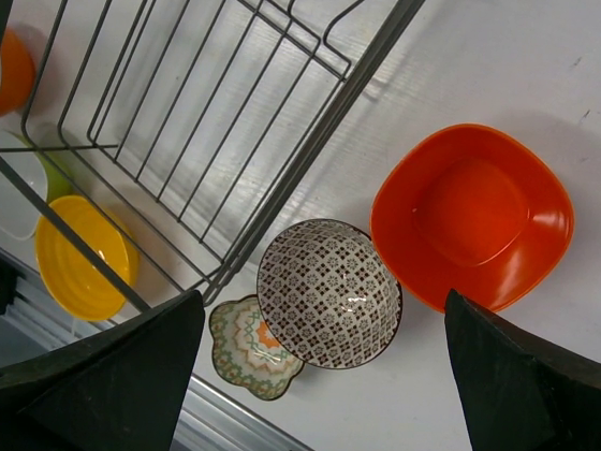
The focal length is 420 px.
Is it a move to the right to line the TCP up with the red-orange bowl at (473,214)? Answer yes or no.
yes
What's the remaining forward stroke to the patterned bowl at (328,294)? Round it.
11 centimetres
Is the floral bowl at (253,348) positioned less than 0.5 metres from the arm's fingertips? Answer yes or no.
yes
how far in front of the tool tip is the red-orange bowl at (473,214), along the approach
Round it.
15 centimetres
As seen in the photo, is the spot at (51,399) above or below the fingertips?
below
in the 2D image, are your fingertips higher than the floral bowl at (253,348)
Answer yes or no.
yes
